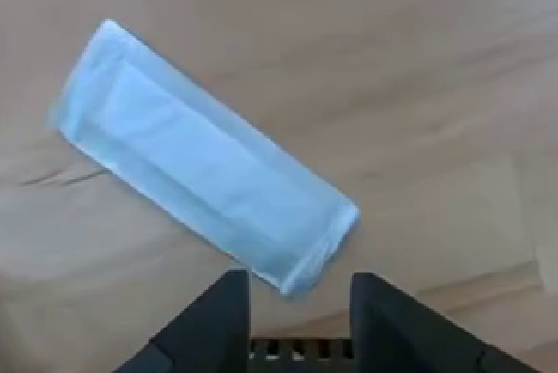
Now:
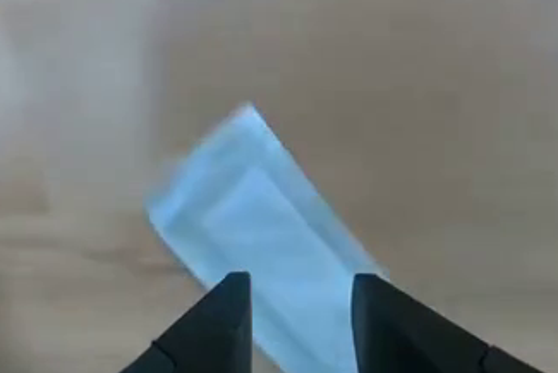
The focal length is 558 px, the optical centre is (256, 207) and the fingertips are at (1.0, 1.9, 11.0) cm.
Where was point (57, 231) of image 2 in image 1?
out of view
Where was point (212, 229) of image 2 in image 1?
[109, 126]
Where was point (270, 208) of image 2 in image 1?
[149, 95]
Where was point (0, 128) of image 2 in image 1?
out of view
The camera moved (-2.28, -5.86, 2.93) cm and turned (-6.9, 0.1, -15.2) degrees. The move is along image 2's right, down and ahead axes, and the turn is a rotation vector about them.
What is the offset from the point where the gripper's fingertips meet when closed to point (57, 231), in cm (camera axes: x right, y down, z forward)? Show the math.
Match in image 1: out of view, so can't triangulate
Depth ≈ 13.8 cm
Right of the camera = (x - centre x) × depth / focal length = (57 - 256) × 13.8 / 558 = -4.9 cm
Down from the camera = (y - centre y) × depth / focal length = (231 - 207) × 13.8 / 558 = 0.6 cm
From the fingertips = (right, down, depth) - fingertips = (-4.9, 0.6, 13.8) - (1.0, 1.9, 11.0) = (-5.9, -1.3, 2.8) cm
Between the fingers? no
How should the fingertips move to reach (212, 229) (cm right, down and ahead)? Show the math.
Match in image 1: (109, 126)
Lens distortion: small
With the camera's turn undone = (109, 126) rotated by (6.9, -0.1, 15.2) degrees = (140, 19)
Shift in y = 19 - 229 = -210 px
Pixels from centre = 19 - 207 = -188 px
Depth = (focal length × move down - pixels from centre × move ahead) / shift = (558 × (-5.86) - (-188) × 2.93) / (-210) = (-3269.88 - (-550.84)) / (-210) = -2719.04 / (-210) = 12.9 cm
Right of the camera = (x - centre x) × depth / focal length = (212 - 256) × 12.9 / 558 = -1.0 cm
Down from the camera = (y - centre y) × depth / focal length = (229 - 207) × 12.9 / 558 = 0.5 cm
From the fingertips = (right, down, depth) - fingertips = (-1.0, 0.5, 12.9) - (1.0, 1.9, 11.0) = (-2.0, -1.4, 1.9) cm
Between the fingers? no
